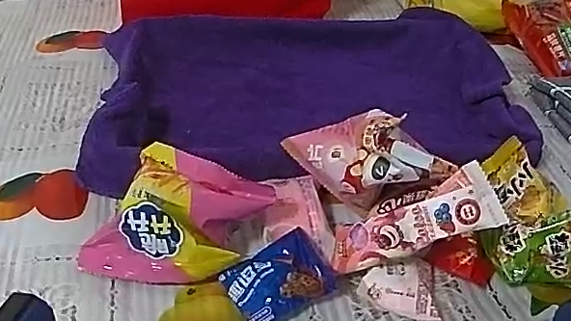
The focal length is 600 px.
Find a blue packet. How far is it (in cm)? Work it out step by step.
Pixel: (285, 276)
Edge pixels: (237, 305), (320, 256)
Apparent span = √((320 − 237)² + (305 − 256)²) = 96 px
Physical span ≈ 6.0 cm
Distance = focal length × physical span ÷ apparent span = 600 × 6.0 ÷ 96 = 37.5 cm
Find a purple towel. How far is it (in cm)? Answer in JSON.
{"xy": [221, 89], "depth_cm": 52.4}
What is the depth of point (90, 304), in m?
0.33
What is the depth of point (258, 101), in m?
0.52
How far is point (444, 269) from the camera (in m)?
0.37
